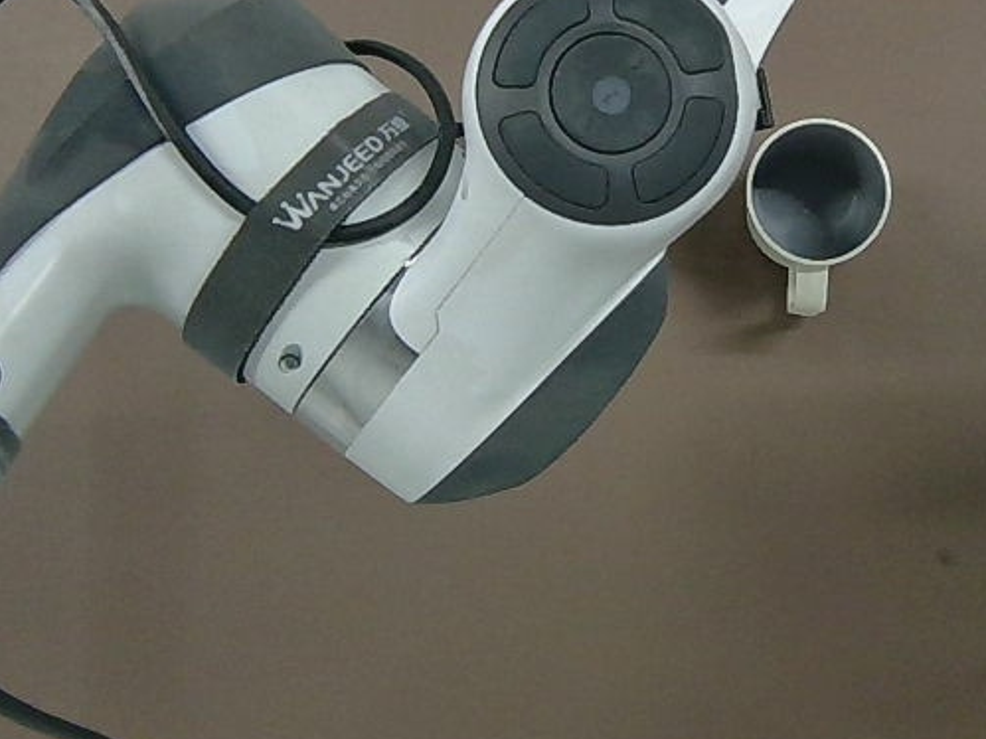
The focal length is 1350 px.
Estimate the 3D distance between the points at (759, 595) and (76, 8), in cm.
57.4
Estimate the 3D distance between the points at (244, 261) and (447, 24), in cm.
52.0
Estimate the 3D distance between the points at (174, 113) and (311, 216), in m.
0.046
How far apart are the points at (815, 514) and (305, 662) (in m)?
0.326
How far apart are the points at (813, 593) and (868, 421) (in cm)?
11.0
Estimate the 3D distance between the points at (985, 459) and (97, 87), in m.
0.612
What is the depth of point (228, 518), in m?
0.840
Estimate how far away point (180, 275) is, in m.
0.381
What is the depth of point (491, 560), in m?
0.837
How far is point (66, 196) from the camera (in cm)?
36.8
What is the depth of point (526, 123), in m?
0.345
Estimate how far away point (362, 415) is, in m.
0.387
